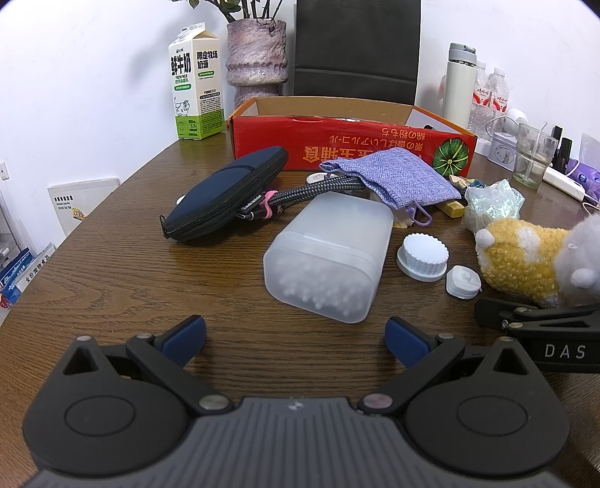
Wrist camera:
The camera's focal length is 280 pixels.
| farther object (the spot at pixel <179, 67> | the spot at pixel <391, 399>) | The spot at pixel <179, 67>. |
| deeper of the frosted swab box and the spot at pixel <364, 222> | The spot at pixel <364, 222>. |
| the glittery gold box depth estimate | Can't see any glittery gold box. |
